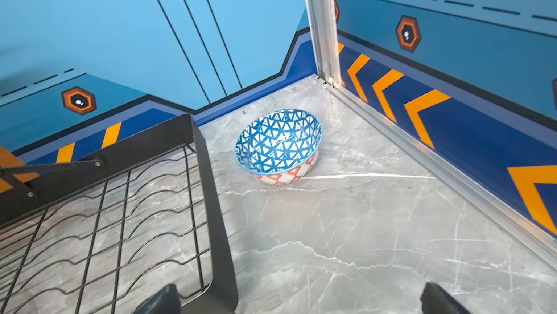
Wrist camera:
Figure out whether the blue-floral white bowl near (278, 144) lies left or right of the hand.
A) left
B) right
A) left
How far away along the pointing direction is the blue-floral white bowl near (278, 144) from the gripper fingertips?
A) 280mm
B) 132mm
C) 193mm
A) 280mm
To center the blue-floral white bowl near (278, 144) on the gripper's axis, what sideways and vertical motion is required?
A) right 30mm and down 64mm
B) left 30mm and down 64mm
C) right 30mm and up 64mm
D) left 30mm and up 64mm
B) left 30mm and down 64mm
